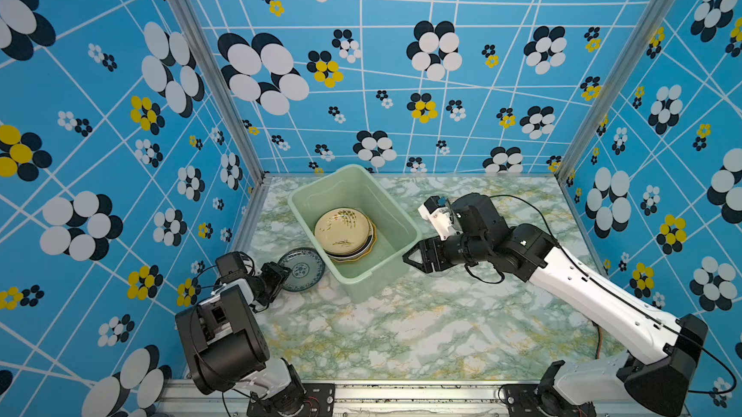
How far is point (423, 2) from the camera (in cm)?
82.3
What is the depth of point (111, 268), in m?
0.617
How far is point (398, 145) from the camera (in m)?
1.180
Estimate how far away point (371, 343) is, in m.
0.839
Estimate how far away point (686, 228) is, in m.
0.748
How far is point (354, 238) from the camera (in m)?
0.997
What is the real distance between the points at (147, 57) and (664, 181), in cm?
126.4
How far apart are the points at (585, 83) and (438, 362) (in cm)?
92.6
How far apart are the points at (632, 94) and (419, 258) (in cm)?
77.9
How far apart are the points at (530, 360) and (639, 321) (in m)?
0.466
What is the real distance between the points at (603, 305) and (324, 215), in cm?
79.3
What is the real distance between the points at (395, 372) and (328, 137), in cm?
78.0
